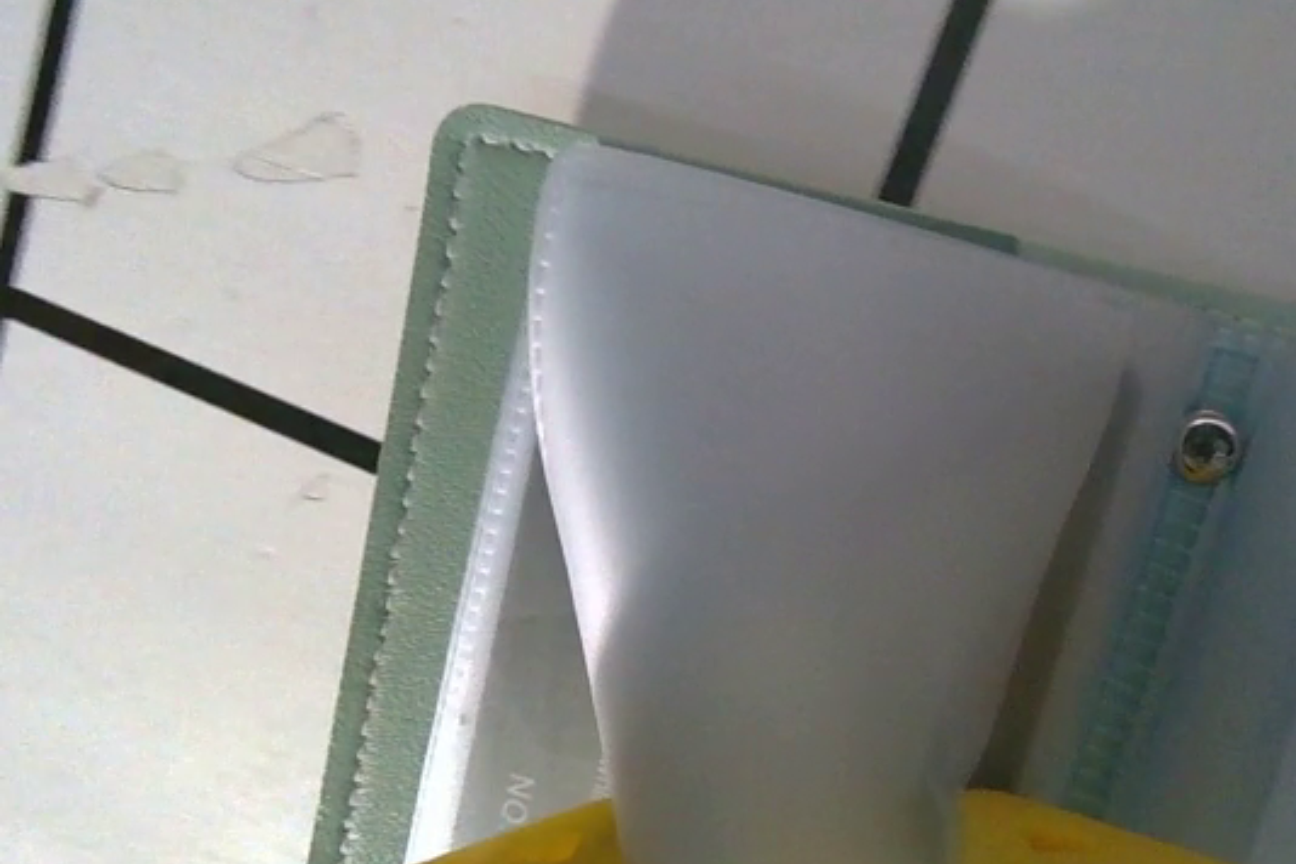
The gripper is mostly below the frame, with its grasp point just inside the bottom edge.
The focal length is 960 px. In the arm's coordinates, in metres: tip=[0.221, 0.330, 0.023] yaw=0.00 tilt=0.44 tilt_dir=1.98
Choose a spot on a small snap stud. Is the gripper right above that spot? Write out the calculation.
Small snap stud: at (1202, 447)
Where the gripper would land: (797, 846)
Error right in the picture ≈ 0.038 m
Error up in the picture ≈ 0.038 m
Picture right, in the arm's axes = (cos(yaw), sin(yaw)) = (cos(0.00), sin(0.00)) = (1.000, 0.000)
Picture up, in the arm's axes = (-sin(yaw), cos(yaw)) = (0.000, 1.000)
Move = error right × picture right + error up × picture up = 0.038 × (1.000, 0.000) + 0.038 × (0.000, 1.000) = (0.038, 0.038) m
New position = tip + move = (0.221, 0.330) + (0.038, 0.038) = (0.259, 0.368) m
Distance to move = √(0.038² + 0.038²) = 0.054 m
Lined up (within 0.02 m)? 0.054 ≥ 0.02, so no
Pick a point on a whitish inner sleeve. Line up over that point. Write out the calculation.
Whitish inner sleeve: at (802, 581)
Where the gripper would land: (797, 846)
Error right in the picture ≈ 0.002 m
Error up in the picture ≈ 0.027 m
Picture right, in the arm's axes = (cos(yaw), sin(yaw)) = (cos(0.00), sin(0.00)) = (1.000, 0.000)
Picture up, in the arm's axes = (-sin(yaw), cos(yaw)) = (0.000, 1.000)
Move = error right × picture right + error up × picture up = 0.002 × (1.000, 0.000) + 0.027 × (0.000, 1.000) = (0.002, 0.027) m
New position = tip + move = (0.221, 0.330) + (0.002, 0.027) = (0.223, 0.357) m
Distance to move = √(0.002² + 0.027²) = 0.027 m
Lined up before the move (within 0.02 m)? 0.027 ≥ 0.02, so no
